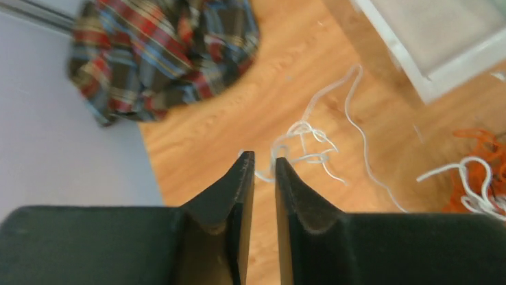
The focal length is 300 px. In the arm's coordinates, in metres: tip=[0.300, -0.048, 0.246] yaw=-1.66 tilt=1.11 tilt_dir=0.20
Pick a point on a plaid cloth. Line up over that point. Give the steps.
Plaid cloth: at (166, 27)
Going straight down, the gripper lands at: (363, 167)
Offset right in the image ≈ -0.264 m
Offset up in the image ≈ 0.202 m
Image right, in the arm's axes = (cos(yaw), sin(yaw)) = (cos(-1.66), sin(-1.66)) = (-0.089, -0.996)
Image up, in the arm's axes = (-sin(yaw), cos(yaw)) = (0.996, -0.089)
Move = offset right × image right + offset up × image up = -0.264 × (-0.089, -0.996) + 0.202 × (0.996, -0.089) = (0.225, 0.245) m
Target = tip + move = (0.300, -0.048) + (0.225, 0.245) = (0.525, 0.197) m
Distance to move = √(0.225² + 0.245²) = 0.333 m
Lined up before moving (within 0.02 m)? 0.333 ≥ 0.02, so no
